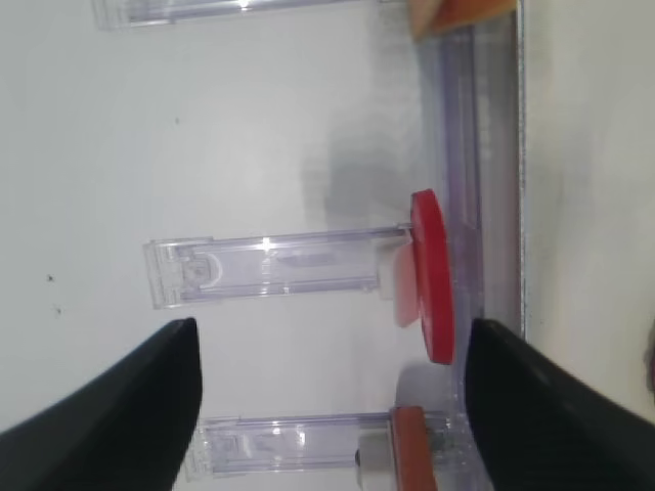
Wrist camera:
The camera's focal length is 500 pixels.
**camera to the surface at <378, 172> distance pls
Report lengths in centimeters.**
I'd say 26.9 centimeters.

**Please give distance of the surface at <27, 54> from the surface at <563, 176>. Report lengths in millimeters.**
Looks like 287 millimeters.

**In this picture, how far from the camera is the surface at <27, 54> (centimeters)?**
Depth: 26.5 centimeters.

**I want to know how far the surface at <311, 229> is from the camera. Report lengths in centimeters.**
I'd estimate 27.8 centimeters.

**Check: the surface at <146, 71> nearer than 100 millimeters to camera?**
no

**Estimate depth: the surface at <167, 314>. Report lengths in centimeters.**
About 29.4 centimeters from the camera.

